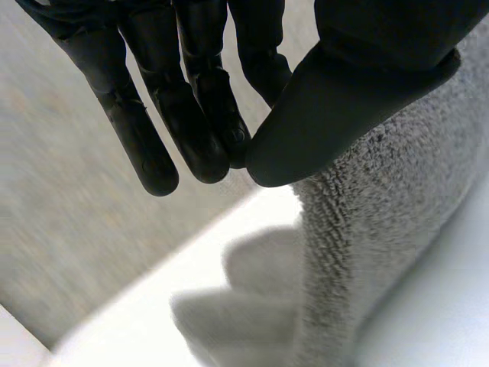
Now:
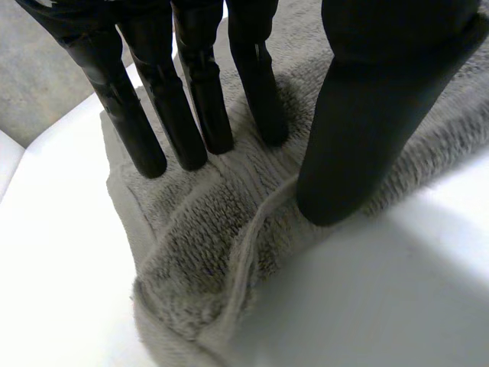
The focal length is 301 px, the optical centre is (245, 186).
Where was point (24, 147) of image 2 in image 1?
[49, 349]
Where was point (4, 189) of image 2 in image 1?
out of view
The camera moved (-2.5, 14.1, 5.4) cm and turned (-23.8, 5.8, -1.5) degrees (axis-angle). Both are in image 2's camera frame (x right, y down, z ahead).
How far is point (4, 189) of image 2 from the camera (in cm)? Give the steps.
Same point in image 1: out of view, so can't triangulate
Depth: about 45.0 cm
